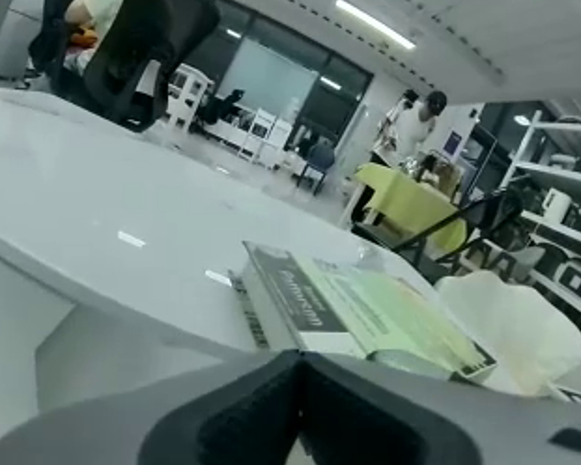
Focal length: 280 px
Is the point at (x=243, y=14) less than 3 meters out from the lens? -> no
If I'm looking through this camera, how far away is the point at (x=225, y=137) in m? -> The camera is 4.46 meters from the point at (x=225, y=137).
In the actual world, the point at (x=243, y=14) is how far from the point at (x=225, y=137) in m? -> That's roughly 2.24 meters.
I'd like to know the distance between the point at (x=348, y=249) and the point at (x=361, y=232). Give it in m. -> Just about 0.55 meters.
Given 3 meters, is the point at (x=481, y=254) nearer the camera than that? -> yes
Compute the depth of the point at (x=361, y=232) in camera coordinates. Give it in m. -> Its depth is about 1.09 meters.
